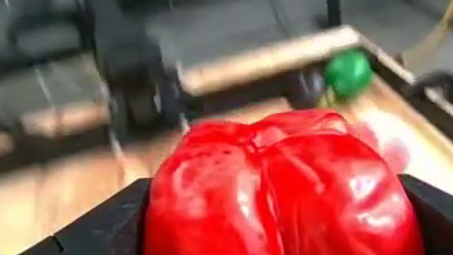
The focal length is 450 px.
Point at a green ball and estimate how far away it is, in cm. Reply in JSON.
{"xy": [350, 70], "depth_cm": 63.3}
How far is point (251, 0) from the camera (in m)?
3.73
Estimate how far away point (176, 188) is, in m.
0.09
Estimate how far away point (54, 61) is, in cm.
97.8
